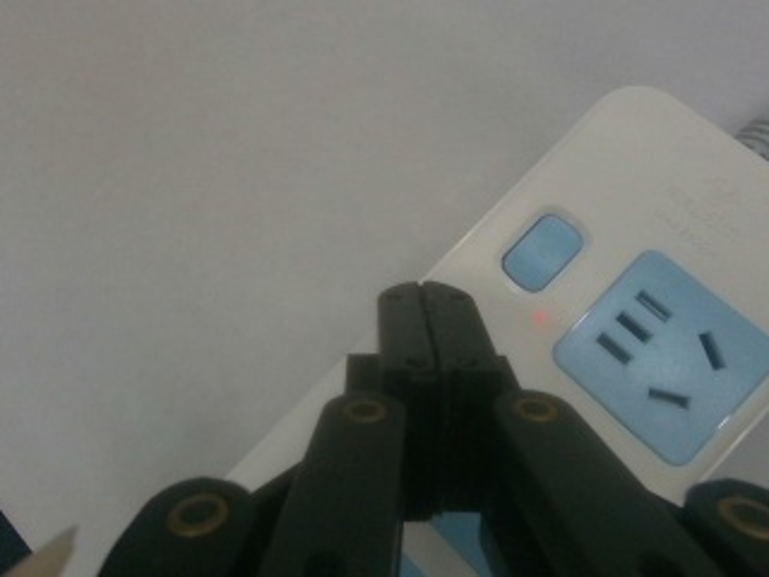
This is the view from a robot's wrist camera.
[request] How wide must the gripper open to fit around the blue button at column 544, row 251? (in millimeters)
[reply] 12 millimeters
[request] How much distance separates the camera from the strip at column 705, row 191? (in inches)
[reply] 4.6 inches
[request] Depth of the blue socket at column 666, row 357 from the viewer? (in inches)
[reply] 4.3 inches
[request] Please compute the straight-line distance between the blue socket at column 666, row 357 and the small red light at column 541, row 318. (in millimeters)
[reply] 26 millimeters
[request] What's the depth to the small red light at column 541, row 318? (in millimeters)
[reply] 115 millimeters
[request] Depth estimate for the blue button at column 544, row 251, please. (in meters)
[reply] 0.118 meters
